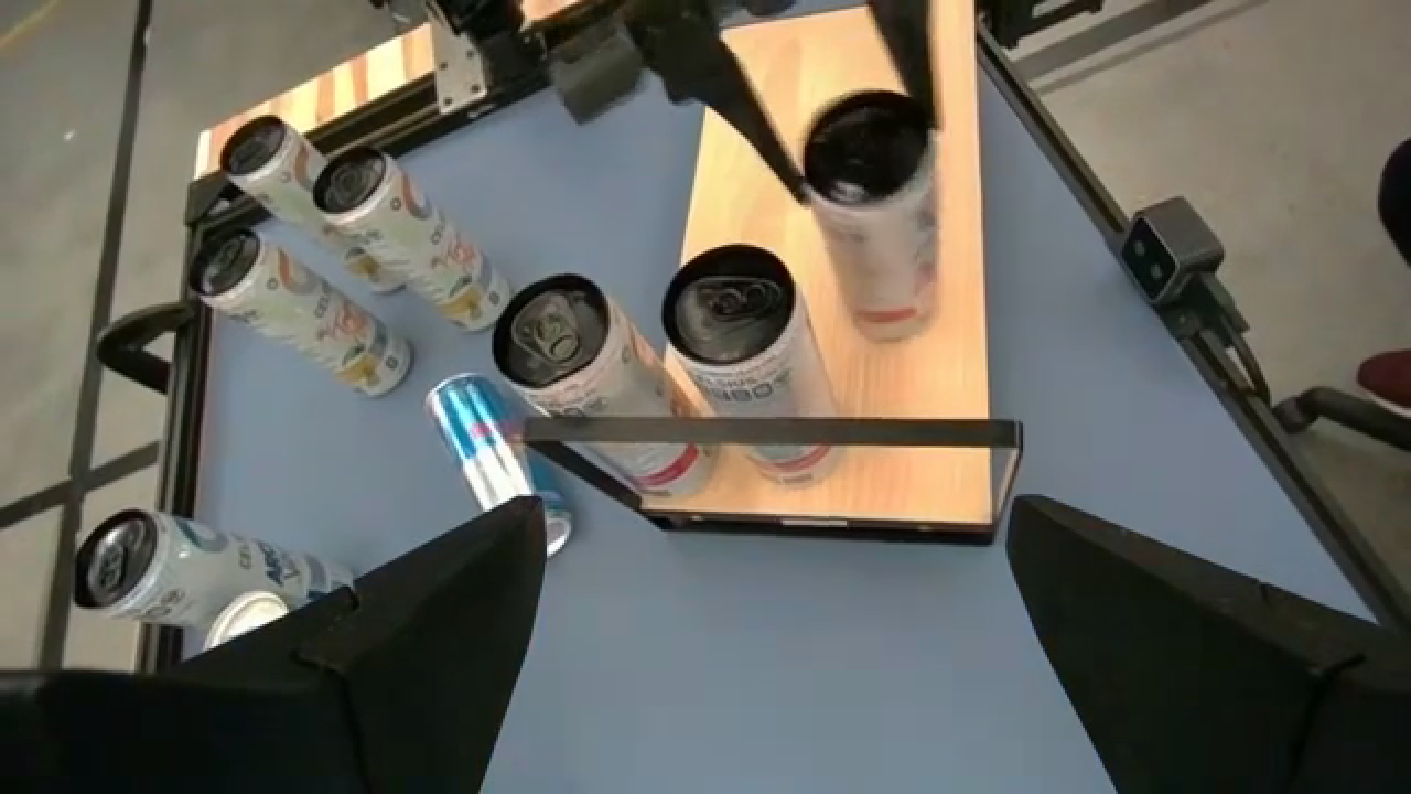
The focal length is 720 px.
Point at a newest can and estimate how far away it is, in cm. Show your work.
Position in the image: (369, 199)
Endpoints: (388, 266), (441, 213)
Size in pixels = √((441 - 388)² + (266 - 213)²) = 75 px
True size ≈ 5.0 cm
Distance = focal length × true size / size in pixels = 720 × 5.0 / 75 = 48.0 cm
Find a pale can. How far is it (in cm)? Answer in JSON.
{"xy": [272, 162], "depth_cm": 47.9}
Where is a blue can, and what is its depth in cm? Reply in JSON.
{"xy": [477, 420], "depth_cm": 47.3}
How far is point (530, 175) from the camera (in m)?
0.62
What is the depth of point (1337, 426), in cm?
101.5
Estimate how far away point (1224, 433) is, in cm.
39.0
